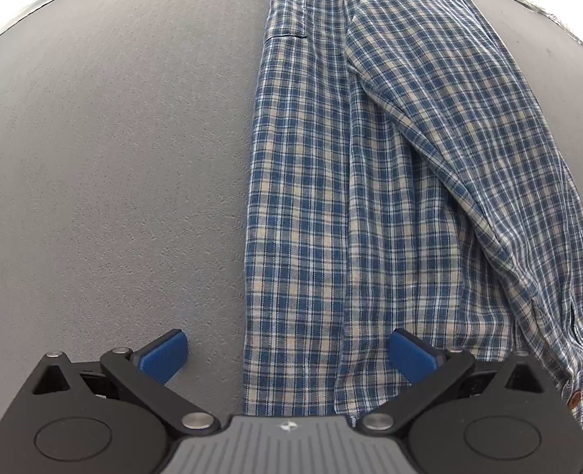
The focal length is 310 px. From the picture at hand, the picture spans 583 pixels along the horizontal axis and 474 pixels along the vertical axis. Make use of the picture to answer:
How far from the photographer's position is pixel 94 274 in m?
0.145

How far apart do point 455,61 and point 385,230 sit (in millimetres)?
137

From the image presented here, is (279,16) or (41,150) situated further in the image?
(279,16)

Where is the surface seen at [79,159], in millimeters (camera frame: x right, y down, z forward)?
(-142, -55, 167)

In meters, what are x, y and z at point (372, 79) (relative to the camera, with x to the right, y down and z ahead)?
(0.049, -0.097, 0.165)

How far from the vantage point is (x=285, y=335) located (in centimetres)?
14.1

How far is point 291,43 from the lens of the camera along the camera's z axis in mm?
199

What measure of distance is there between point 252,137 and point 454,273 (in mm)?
137

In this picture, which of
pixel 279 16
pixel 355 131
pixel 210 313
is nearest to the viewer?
pixel 210 313

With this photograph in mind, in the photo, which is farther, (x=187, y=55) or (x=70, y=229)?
(x=187, y=55)

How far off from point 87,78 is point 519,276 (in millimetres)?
346

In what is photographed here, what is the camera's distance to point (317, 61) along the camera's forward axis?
19.9 centimetres

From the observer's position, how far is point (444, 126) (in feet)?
0.499

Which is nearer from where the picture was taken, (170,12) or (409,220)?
(409,220)

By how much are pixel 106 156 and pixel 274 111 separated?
112mm

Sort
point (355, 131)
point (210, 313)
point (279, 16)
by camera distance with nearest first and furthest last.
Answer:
point (210, 313)
point (355, 131)
point (279, 16)

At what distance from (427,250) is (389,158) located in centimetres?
5.8

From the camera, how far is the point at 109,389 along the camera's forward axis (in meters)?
0.076

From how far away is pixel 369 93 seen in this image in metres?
0.171

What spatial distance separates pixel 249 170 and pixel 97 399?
138mm

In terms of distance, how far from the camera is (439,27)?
0.174 meters

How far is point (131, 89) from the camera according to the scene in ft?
0.614

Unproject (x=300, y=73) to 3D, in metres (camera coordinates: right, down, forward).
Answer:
(0.007, -0.113, 0.192)
